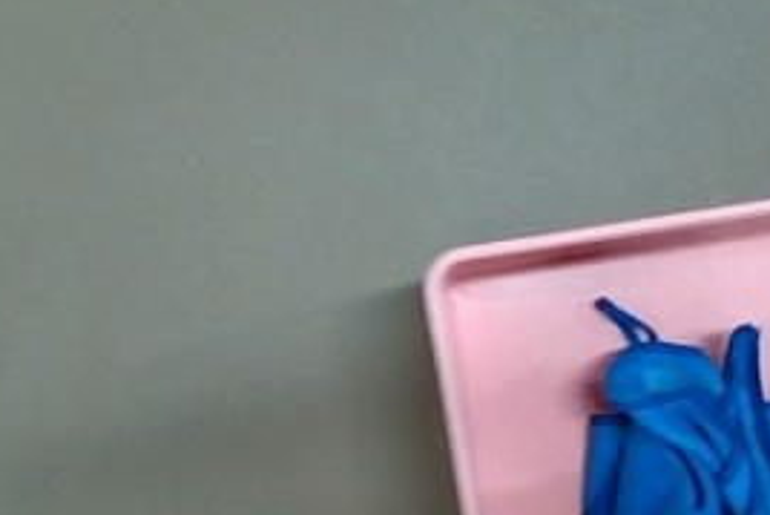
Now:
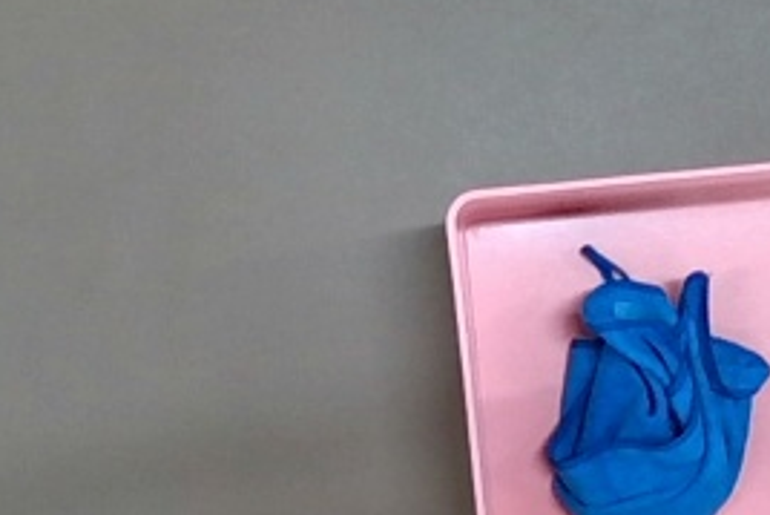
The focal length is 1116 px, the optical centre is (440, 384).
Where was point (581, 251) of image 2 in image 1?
[596, 305]
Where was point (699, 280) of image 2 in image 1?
[747, 336]
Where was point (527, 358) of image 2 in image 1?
[536, 440]
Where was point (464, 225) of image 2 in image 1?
[449, 284]
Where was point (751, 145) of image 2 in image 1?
out of view
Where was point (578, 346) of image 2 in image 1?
[599, 423]
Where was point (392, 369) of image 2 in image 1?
[370, 465]
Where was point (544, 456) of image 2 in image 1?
out of view
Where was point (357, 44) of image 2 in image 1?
[302, 66]
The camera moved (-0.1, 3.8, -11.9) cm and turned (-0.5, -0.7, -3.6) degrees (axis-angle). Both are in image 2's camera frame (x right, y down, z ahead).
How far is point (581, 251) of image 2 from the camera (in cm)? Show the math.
Same point in image 1: (596, 305)
Lens distortion: small
Corrected for the turn = (596, 305) rotated by (0.5, 0.7, 3.6) degrees = (615, 305)
Disparity in y = 305 - 251 = 54 px
Pixels from centre = 305 - 384 = -79 px
Depth = (focal length * move down - pixels from centre * move ahead) / disparity = (1116 * 3.8 - (-79) * (-11.9)) / 54 = (4240.8 - 940.1) / 54 = 3300.7 / 54 = 61.1 cm
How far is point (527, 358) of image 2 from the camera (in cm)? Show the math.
Same point in image 1: (536, 440)
Lens distortion: small
Corrected for the turn = (536, 440) rotated by (0.5, 0.7, 3.6) degrees = (546, 437)
Disparity in y = 437 - 358 = 79 px
Pixels from centre = 437 - 384 = 53 px
Depth = (focal length * move down - pixels from centre * move ahead) / disparity = (1116 * 3.8 - 53 * (-11.9)) / 79 = (4240.8 - (-630.7)) / 79 = 4871.5 / 79 = 61.7 cm
